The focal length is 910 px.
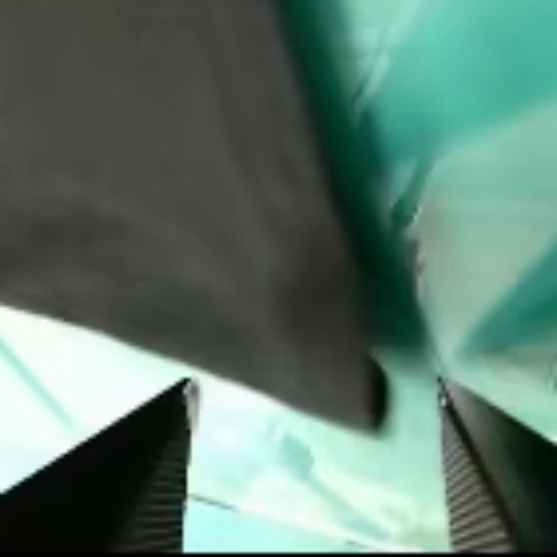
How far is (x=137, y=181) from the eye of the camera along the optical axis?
0.17 metres

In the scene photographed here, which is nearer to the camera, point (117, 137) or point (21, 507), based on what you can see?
point (21, 507)

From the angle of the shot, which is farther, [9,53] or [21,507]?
[9,53]

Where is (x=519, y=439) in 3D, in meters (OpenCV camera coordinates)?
(0.037, 0.025, 0.142)

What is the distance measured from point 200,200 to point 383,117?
0.136 ft

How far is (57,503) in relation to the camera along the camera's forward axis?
114 mm

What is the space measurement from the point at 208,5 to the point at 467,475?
0.293 feet

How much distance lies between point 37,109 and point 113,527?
0.08 metres

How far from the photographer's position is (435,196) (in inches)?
5.83

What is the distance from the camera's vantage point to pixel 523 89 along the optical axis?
12.6cm

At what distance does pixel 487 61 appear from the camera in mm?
125

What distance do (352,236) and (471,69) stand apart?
46mm

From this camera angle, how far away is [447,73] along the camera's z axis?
129mm

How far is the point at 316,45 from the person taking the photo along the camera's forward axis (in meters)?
0.14

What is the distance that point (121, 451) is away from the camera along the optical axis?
0.13m

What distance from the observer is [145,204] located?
0.17 meters

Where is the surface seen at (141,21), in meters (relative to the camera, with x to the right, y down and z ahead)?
(-0.021, -0.040, 0.140)

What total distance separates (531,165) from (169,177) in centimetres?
6.5

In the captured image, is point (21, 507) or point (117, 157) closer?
point (21, 507)

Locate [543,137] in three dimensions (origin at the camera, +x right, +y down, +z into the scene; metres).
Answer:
(0.038, -0.020, 0.130)
